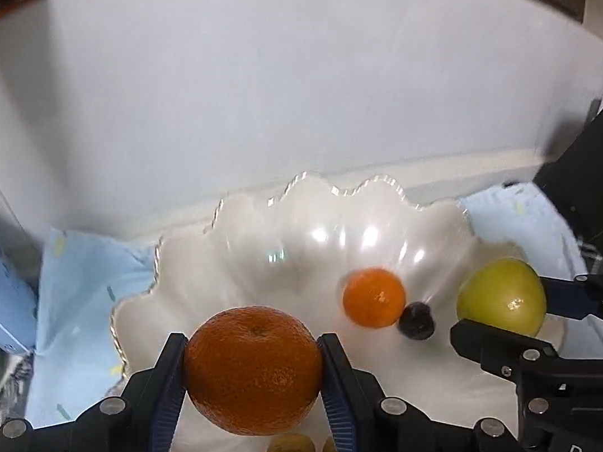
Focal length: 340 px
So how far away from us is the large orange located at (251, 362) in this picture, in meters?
0.096 meters
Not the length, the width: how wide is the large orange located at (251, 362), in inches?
1.7 inches
